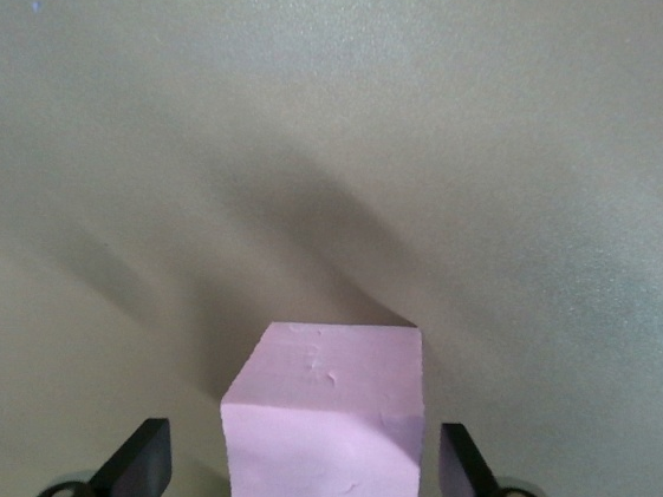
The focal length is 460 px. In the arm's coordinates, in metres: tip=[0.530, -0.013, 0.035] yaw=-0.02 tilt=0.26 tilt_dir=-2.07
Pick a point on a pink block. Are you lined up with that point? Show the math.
Pink block: pixel (325, 438)
Spot straight below the gripper: (305, 446)
Error right in the picture ~ 0.010 m
Error up in the picture ~ 0.018 m
Picture right, in the arm's axes = (cos(yaw), sin(yaw)) = (cos(-0.02), sin(-0.02)) = (1.000, -0.020)
Picture up, in the arm's axes = (-sin(yaw), cos(yaw)) = (0.020, 1.000)
Move = error right * picture right + error up * picture up = 0.010 * (1.000, -0.020) + 0.018 * (0.020, 1.000) = (0.010, 0.018) m
Target = tip + move = (0.530, -0.013) + (0.010, 0.018) = (0.540, 0.005) m
Length of the move = sqrt(0.010**2 + 0.018**2) = 0.021 m
Lined up (within 0.02 m)? 0.021 >= 0.02, so no
